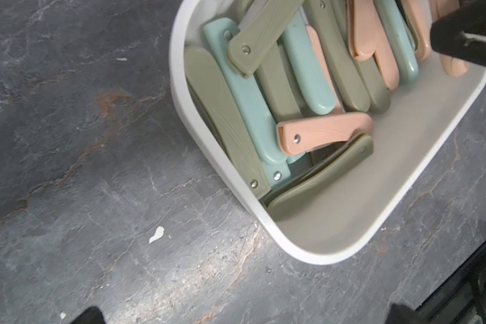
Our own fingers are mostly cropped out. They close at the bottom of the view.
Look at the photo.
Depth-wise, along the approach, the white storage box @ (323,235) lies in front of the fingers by 82 millimetres.
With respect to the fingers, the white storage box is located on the right.
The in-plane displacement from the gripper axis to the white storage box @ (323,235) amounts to 50 millimetres right and 41 millimetres down.
